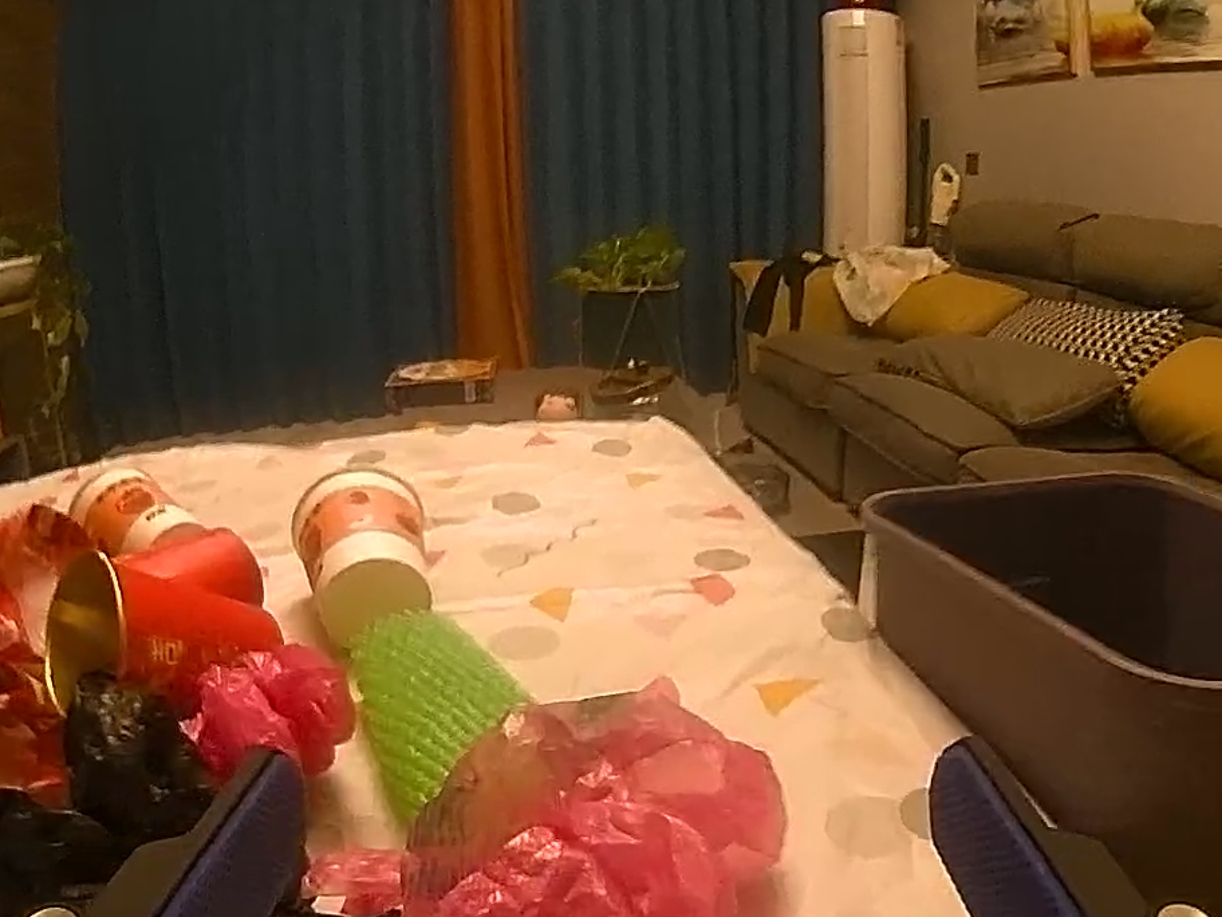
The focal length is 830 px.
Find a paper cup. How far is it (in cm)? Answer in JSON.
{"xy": [361, 520], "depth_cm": 38.1}
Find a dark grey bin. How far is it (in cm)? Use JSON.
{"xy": [1179, 756], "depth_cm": 20.7}
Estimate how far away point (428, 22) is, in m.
2.86
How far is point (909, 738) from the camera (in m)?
0.31
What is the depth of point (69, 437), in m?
2.24
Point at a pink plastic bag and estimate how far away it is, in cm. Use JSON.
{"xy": [584, 853], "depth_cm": 19.1}
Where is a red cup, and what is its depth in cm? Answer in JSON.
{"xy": [219, 562], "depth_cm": 36.8}
